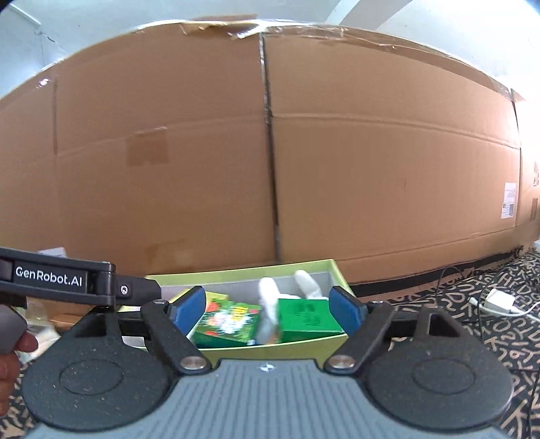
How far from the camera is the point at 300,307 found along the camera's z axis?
0.850 feet

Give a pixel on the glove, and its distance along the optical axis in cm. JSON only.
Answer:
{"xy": [270, 304], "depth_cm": 28.4}

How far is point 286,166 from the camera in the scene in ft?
1.115

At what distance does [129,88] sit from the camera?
282mm

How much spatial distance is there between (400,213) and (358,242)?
92mm

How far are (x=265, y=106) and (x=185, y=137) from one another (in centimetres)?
11.8

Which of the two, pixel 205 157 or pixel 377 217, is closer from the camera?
pixel 205 157

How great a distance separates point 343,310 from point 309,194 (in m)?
0.261

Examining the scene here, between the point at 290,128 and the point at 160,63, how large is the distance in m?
0.215

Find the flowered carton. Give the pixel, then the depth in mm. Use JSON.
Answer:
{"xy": [229, 323], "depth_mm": 253}

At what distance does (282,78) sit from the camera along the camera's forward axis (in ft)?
1.014

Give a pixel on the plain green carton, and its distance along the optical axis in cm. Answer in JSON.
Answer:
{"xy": [308, 319], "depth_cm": 23.8}

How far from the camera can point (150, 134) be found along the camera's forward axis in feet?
1.007

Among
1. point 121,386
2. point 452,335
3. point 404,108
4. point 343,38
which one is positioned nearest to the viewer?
point 121,386

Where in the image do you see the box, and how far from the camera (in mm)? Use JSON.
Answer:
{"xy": [270, 352], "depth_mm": 203}

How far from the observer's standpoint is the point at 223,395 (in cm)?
4.4

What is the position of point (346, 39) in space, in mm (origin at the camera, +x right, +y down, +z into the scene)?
(129, -302, 301)

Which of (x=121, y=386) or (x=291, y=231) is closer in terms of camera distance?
(x=121, y=386)

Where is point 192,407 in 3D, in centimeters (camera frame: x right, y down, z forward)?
(-1.5, 3.6, 3.9)

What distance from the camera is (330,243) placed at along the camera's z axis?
0.376 m

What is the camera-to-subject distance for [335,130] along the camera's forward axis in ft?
1.093
